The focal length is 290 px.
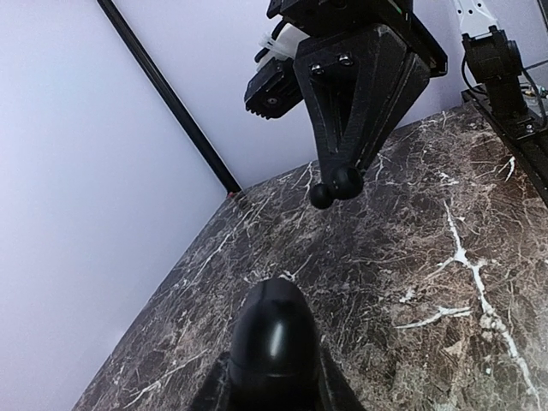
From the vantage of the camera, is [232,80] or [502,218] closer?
[502,218]

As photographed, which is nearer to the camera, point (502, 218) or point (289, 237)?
point (502, 218)

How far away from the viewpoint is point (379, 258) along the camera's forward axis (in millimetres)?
323

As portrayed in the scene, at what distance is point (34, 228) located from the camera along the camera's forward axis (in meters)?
0.460

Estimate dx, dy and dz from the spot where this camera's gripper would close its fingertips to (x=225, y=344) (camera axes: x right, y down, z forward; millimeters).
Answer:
(-55, 122, 253)

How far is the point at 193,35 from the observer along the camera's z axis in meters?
0.702

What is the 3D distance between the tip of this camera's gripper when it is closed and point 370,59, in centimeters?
12.9

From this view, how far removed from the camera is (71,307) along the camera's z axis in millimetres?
478

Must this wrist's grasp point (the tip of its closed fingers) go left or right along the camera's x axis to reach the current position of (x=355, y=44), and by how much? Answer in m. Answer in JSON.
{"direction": "right", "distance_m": 0.039}

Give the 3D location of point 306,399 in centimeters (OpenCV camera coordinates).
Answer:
(0.9, 4.7, 6.0)

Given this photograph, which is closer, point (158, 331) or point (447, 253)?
point (447, 253)

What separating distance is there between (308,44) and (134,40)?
849mm

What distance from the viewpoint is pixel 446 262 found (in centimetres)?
25.6

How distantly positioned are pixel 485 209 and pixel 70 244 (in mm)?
706

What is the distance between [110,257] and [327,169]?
59.3 cm

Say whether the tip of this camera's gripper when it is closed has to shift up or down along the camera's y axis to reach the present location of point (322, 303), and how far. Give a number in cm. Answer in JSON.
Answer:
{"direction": "down", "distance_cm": 5.6}

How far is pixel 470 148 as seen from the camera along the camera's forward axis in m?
0.371

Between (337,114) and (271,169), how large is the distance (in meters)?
0.728

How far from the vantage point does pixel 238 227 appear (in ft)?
2.106

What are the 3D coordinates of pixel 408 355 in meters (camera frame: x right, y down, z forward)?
(0.118, 0.124, 0.204)

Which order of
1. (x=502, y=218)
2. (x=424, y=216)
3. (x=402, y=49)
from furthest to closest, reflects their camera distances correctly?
(x=424, y=216), (x=502, y=218), (x=402, y=49)

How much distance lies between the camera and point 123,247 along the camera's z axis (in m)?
0.616

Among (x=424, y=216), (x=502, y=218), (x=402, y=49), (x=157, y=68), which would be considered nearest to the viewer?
(x=402, y=49)

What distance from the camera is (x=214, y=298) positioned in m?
0.454

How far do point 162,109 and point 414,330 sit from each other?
2.783 feet

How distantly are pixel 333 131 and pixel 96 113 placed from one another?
2.305 feet

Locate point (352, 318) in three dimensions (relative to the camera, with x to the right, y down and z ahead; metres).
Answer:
(0.087, 0.113, 0.276)
